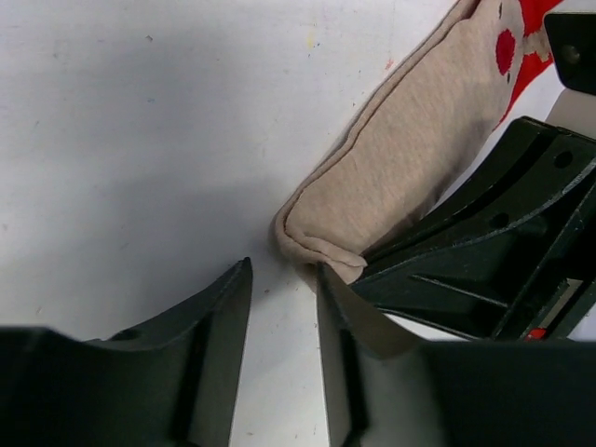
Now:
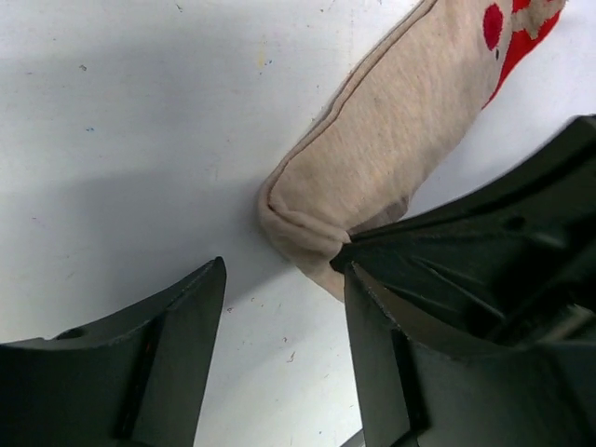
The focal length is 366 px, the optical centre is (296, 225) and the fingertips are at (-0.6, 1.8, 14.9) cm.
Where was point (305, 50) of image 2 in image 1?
[351, 35]
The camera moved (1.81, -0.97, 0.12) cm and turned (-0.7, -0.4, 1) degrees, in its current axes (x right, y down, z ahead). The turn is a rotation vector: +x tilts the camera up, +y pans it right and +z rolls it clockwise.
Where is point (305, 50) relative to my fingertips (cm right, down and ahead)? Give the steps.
In image 1: (351, 35)
Lens distortion: small
Corrected for the turn = (351, 35) rotated by (0.7, 0.4, -1) degrees = (351, 28)
Parallax in x = 351 − 305 = 46 px
Pixels from centre = 351 − 296 = 55 px
Depth = (focal length × move right − pixels from centre × move ahead) / parallax = (366 × 1.81 − 55 × 0.12) / 46 = (662.46 − 6.6) / 46 = 655.86 / 46 = 14.3 cm
Right of the camera = (x − centre x) × depth / focal length = (305 − 296) × 14.3 / 366 = 0.4 cm
Down from the camera = (y − centre y) × depth / focal length = (50 − 225) × 14.3 / 366 = -6.8 cm
Offset = (right, down, depth) − fingertips = (0.4, -6.8, 14.3) − (-0.6, 1.8, 14.9) = (1.0, -8.6, -0.6) cm
Would the fingertips close on that exact spot? no
